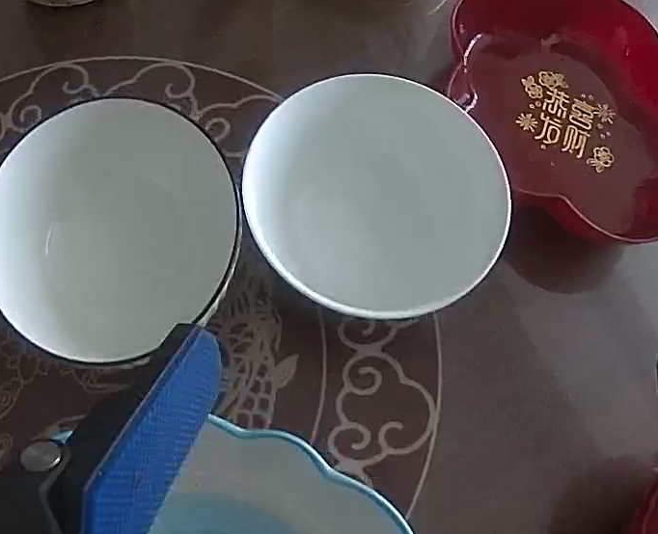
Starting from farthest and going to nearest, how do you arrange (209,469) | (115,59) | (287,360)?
(115,59) → (287,360) → (209,469)

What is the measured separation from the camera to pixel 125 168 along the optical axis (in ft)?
0.82

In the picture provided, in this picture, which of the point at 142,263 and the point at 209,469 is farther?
the point at 142,263

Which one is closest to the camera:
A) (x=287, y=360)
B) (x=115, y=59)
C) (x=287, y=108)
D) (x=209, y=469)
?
(x=209, y=469)

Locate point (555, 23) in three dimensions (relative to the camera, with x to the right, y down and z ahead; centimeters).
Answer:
(14.2, -15.4, 33.6)

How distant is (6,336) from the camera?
261 mm

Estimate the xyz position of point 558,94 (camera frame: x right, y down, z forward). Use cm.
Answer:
(13.9, -10.4, 33.2)

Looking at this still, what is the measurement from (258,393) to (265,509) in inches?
2.13

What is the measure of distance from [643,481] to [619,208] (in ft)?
0.51

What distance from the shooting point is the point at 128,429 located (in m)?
0.09

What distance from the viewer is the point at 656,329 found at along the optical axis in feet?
0.96

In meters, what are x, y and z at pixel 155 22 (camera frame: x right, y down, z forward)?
(-0.110, -0.142, 0.329)

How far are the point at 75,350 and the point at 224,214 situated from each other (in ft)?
0.27

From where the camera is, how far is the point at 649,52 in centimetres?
32.1

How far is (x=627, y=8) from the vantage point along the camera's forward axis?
0.32 meters

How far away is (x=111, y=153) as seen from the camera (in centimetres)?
24.6

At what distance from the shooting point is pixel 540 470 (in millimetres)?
264

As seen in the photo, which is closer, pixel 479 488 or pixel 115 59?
pixel 479 488

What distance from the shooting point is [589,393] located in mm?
279

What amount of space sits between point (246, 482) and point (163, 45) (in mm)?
242

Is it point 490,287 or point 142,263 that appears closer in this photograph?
point 142,263

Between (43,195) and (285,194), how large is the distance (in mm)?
109

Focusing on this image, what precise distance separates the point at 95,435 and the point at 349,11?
0.32 metres
